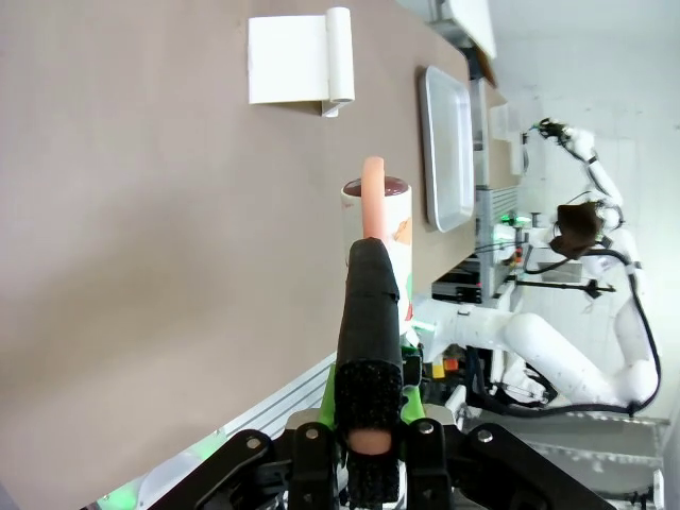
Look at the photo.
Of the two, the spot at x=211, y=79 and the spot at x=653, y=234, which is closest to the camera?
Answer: The spot at x=211, y=79, I think.
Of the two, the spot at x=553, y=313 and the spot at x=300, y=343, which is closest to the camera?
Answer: The spot at x=300, y=343, I think.
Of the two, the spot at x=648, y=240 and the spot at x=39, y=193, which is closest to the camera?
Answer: The spot at x=39, y=193, I think.
